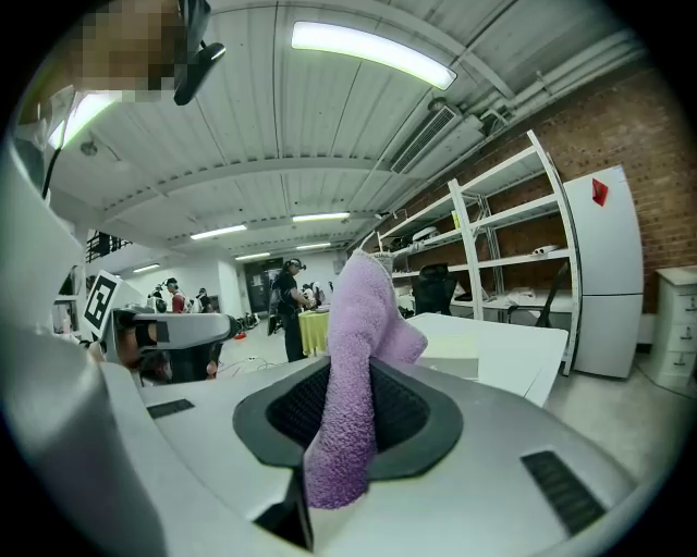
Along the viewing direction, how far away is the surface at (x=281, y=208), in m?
3.630 m
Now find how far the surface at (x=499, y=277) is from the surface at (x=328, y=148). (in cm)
303.3 cm
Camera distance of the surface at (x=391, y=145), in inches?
73.4 in
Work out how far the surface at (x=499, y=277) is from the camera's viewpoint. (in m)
1.756 m
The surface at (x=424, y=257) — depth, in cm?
329.8 cm
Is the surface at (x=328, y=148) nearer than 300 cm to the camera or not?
yes
